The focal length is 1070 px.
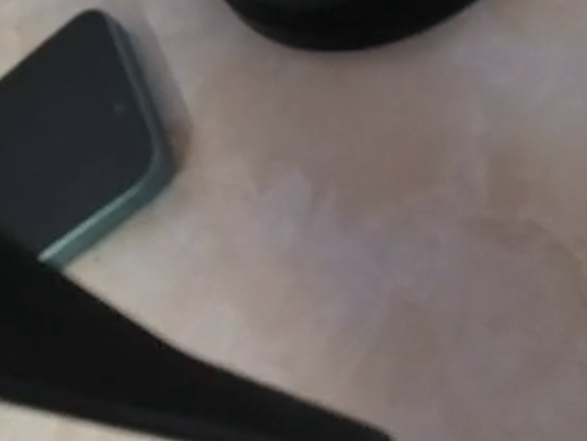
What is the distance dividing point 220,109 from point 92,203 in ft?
0.14

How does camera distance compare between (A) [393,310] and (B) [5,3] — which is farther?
(B) [5,3]

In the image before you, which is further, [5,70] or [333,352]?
[5,70]

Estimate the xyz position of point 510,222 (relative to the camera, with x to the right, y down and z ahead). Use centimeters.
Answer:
(5.0, 0.0, 24.3)

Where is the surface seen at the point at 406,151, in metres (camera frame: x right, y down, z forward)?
(0.028, -0.017, 0.263)

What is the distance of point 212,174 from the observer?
0.29m

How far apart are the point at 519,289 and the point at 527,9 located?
0.237 ft

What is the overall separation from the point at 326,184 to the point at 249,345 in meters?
0.04

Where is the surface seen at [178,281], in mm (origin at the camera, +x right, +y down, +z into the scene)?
(-31, 16, 282)

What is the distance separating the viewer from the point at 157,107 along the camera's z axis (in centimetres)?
30.7

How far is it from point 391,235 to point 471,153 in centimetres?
2.7

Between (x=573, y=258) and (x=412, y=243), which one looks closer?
(x=573, y=258)

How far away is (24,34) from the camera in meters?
0.35

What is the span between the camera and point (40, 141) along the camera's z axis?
31.0cm

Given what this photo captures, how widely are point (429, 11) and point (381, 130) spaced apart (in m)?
0.03

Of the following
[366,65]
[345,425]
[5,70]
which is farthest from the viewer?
[5,70]

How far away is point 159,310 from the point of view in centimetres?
28.2

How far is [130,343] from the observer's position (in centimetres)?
11.2

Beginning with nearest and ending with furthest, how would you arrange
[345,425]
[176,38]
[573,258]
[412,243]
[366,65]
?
[345,425] < [573,258] < [412,243] < [366,65] < [176,38]

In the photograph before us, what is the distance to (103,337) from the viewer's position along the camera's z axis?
0.362ft

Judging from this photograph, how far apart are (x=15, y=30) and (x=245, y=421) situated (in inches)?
10.32

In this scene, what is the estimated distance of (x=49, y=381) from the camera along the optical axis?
0.11 metres

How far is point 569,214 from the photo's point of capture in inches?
9.33
